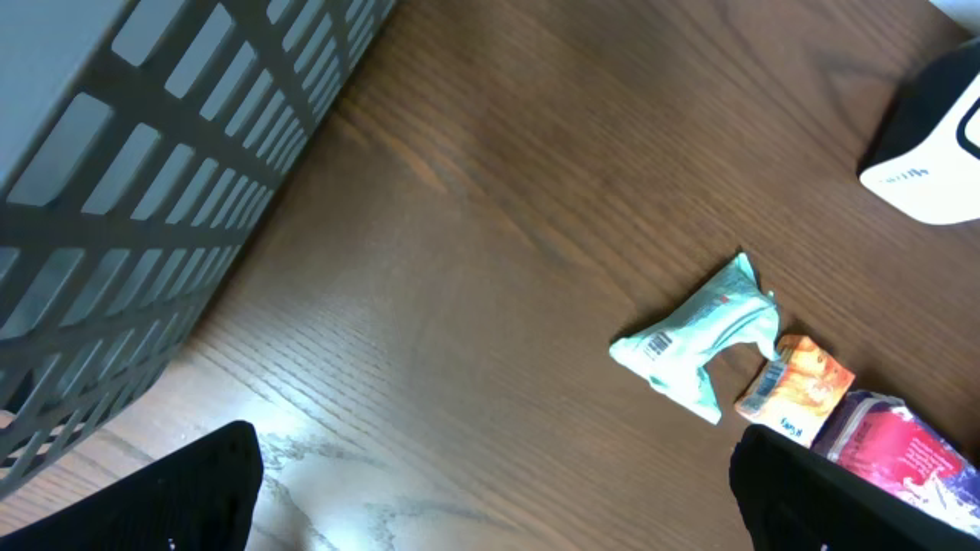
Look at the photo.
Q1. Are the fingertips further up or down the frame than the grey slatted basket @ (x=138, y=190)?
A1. down

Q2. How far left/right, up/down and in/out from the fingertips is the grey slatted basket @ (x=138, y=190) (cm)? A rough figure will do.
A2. 10 centimetres left, then 3 centimetres up, then 7 centimetres forward

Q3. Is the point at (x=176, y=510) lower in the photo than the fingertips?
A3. yes

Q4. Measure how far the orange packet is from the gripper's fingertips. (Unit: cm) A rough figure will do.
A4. 35 centimetres

